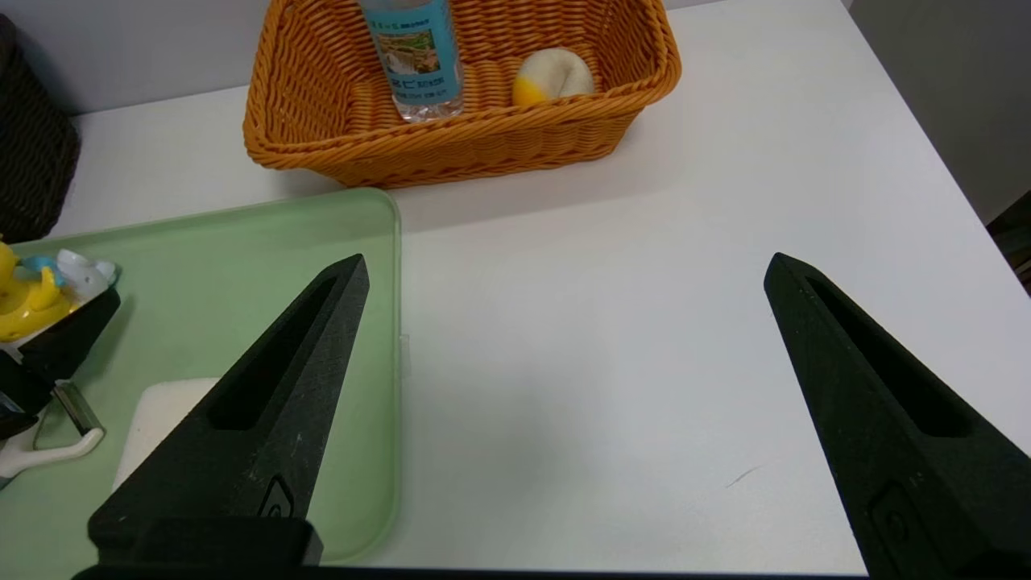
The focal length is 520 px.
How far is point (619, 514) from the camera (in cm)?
29.5
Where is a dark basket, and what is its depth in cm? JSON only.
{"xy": [37, 131], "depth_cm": 44.1}
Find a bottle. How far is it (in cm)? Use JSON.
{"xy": [416, 59], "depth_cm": 38.5}
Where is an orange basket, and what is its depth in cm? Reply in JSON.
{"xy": [324, 123], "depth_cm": 43.3}
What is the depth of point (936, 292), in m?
0.335
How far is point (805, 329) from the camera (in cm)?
9.5
